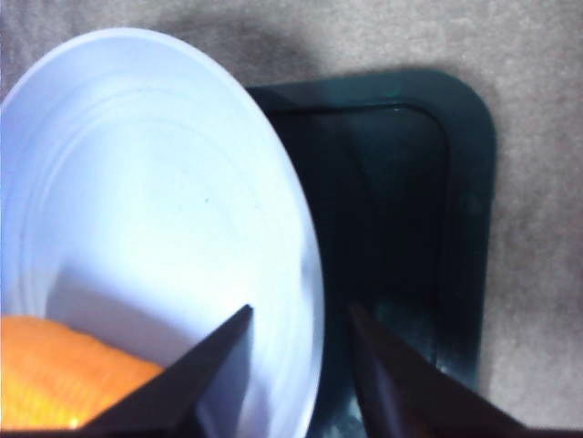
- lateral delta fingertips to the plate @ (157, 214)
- About 6.2 cm left.
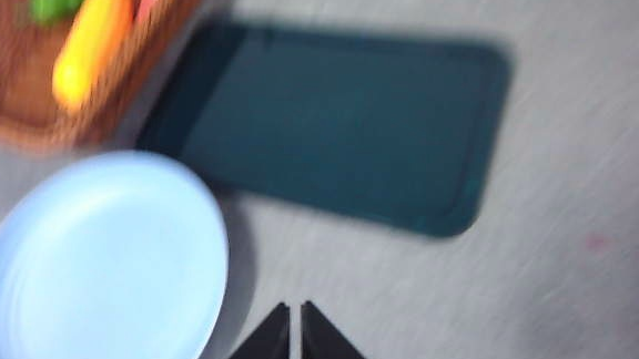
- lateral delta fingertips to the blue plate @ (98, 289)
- About 14.2 cm left.
